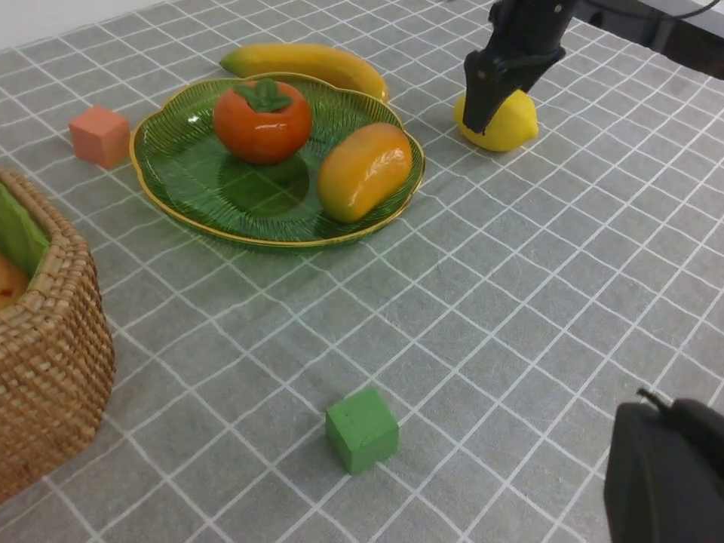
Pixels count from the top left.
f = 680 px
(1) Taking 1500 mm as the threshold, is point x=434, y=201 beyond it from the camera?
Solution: no
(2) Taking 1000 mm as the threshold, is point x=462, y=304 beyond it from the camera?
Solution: no
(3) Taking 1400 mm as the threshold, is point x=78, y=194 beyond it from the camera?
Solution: no
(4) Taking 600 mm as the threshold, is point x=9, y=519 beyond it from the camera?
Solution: no
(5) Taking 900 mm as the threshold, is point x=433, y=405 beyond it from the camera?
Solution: no
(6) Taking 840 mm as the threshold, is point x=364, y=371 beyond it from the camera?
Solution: no
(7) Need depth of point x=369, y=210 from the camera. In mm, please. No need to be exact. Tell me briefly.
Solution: The distance between the lens and point x=369, y=210 is 594 mm.
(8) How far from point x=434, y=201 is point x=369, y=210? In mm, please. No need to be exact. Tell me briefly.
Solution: The vector from point x=369, y=210 to point x=434, y=201 has a length of 81 mm.
